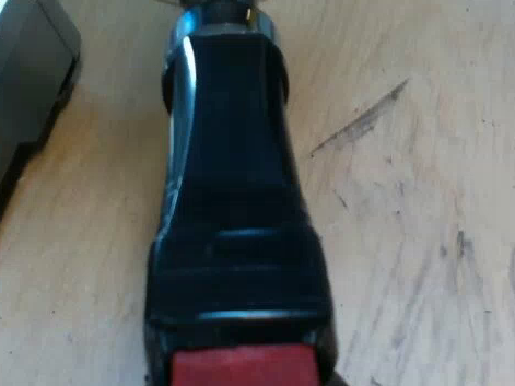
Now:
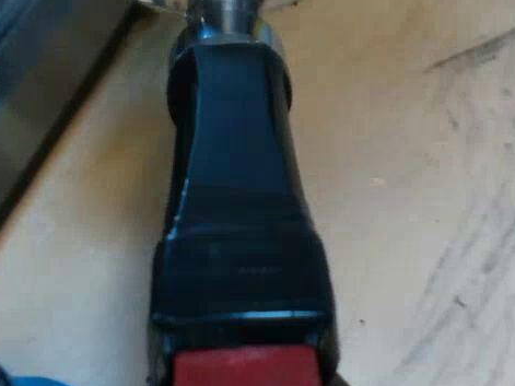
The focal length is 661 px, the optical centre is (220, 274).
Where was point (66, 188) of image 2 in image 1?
out of view
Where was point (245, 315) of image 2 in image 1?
moved
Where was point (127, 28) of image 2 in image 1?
[21, 175]
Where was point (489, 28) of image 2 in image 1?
[362, 100]
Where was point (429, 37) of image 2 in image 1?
[306, 122]
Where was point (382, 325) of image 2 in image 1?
out of view
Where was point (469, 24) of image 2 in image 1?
[342, 100]
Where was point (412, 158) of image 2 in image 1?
hidden
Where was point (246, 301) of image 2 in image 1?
moved
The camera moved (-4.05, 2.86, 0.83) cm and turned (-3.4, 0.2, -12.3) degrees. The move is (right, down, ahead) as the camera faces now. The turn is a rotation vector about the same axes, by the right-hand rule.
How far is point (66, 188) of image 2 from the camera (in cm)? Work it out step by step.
Same point in image 1: out of view, so can't triangulate
Depth: about 27.7 cm
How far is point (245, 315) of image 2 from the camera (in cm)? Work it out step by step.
Same point in image 1: it moved, so can't triangulate
Depth: about 9.2 cm
